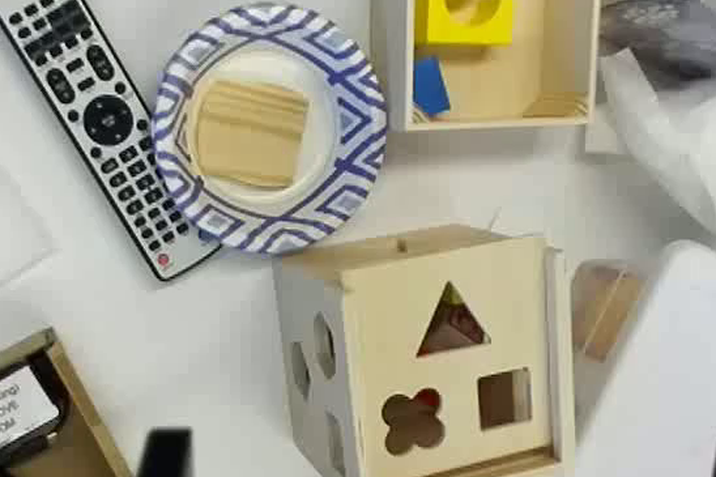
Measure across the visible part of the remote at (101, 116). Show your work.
Real size ≈ 5.1 cm
Opposite edges: (67, 137), (140, 94)
Size in the image = √((140 - 67)² + (137 - 94)²) = 85 px
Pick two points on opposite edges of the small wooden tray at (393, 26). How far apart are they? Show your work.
Real size ≈ 14.6 cm
Opposite edges: (371, 17), (600, 17)
Size in the image = 600 - 371 = 229 px
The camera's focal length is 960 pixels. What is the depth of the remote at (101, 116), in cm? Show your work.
Distance = focal length × real size / size in the image = 960 × 5.1 / 85 = 57.6 cm
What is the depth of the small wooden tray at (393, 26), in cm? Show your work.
Distance = focal length × real size / size in the image = 960 × 14.6 / 229 = 61.2 cm
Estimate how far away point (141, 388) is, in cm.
64.7
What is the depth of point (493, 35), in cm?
62.1
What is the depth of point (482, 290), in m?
0.549
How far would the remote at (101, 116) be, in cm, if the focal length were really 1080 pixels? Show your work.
Distance = focal length × real size / size in the image = 1080 × 5.1 / 85 = 64.8 cm
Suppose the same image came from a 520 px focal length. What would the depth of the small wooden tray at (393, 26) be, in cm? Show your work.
Distance = focal length × real size / size in the image = 520 × 14.6 / 229 = 33.2 cm
